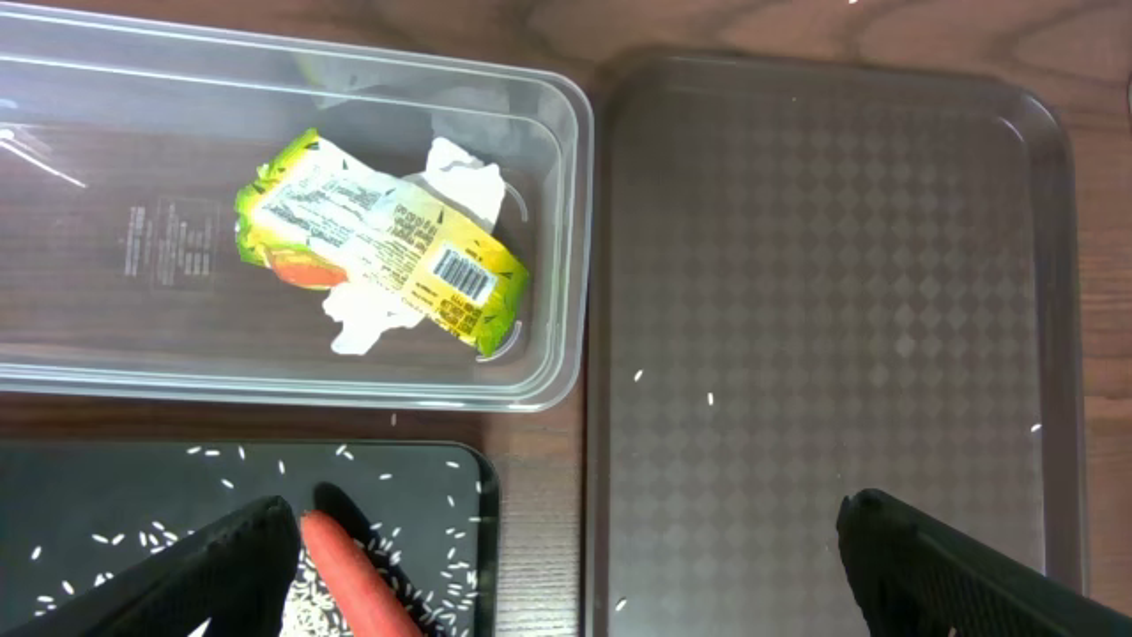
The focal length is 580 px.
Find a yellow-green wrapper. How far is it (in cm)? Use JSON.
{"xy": [381, 239], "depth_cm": 26.3}
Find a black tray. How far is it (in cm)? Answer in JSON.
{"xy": [107, 487], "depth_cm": 28.1}
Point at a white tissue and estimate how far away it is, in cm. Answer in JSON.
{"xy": [464, 176], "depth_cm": 28.6}
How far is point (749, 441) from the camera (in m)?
0.328
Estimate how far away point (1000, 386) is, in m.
0.352
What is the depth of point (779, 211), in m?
0.338
